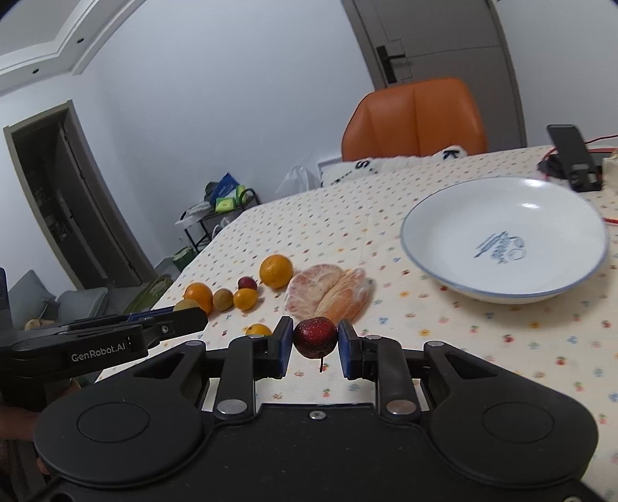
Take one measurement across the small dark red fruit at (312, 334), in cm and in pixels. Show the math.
Actual span ≈ 2.0 cm
Edge pixels: (298, 323), (332, 351)
Span in the image = √((332 - 298)² + (351 - 323)²) = 44 px
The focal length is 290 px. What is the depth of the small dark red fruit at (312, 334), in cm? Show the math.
Distance = focal length × actual span / span in the image = 290 × 2.0 / 44 = 13.2 cm
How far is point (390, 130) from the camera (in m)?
0.821
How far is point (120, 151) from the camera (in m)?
2.063
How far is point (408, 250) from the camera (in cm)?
23.6
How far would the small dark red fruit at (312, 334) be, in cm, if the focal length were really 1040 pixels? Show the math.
Distance = focal length × actual span / span in the image = 1040 × 2.0 / 44 = 47.3 cm
